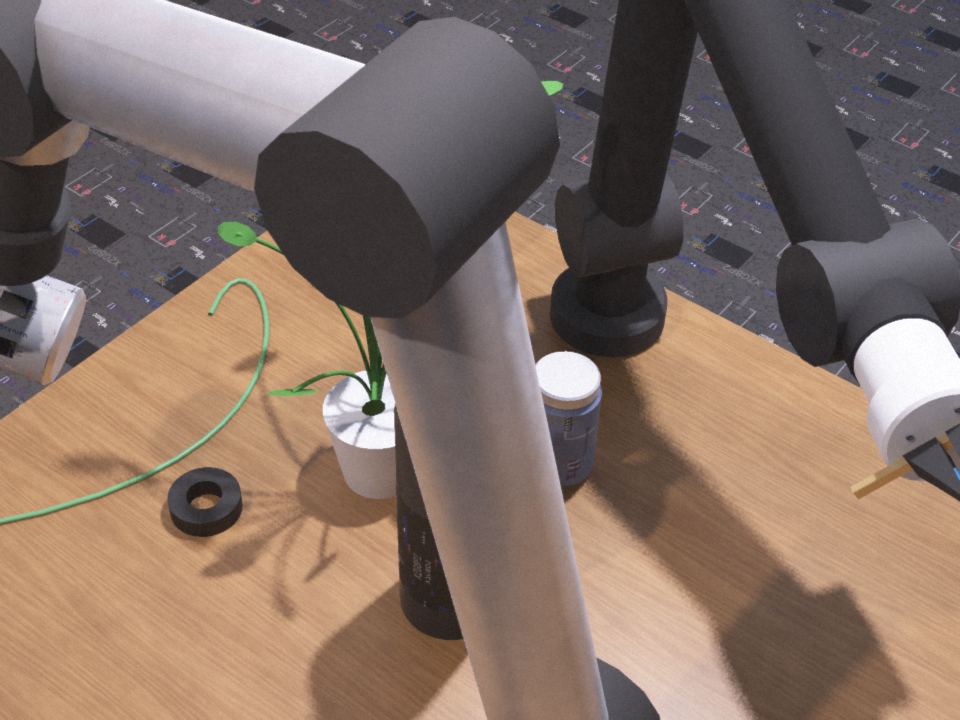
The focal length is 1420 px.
Query: In this image, which is closer: the spot at 195,526 or the spot at 499,212? Format: JSON
Result: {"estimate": "spot at 499,212"}
Query: Along the viewing direction, how far away is the spot at 406,537? Measure in m. Format: JSON
Result: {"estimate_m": 1.1}
Query: How far apart, point to point, are the jar at 571,411 and the spot at 499,212? Measure in m. Format: JSON
Result: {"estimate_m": 0.6}
